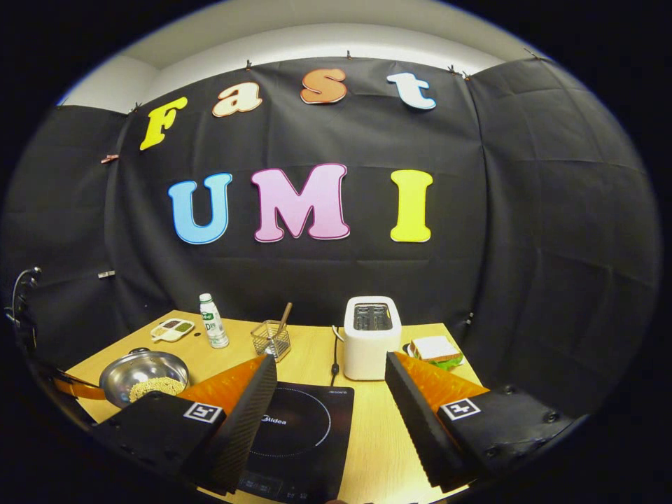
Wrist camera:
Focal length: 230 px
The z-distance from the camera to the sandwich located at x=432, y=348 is 0.49 m.
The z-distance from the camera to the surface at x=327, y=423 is 0.28 m.
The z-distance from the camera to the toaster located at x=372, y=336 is 0.42 m.
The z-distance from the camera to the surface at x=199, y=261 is 0.86 m.
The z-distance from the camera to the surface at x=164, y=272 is 0.86 m.
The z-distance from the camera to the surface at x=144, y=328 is 0.63 m.
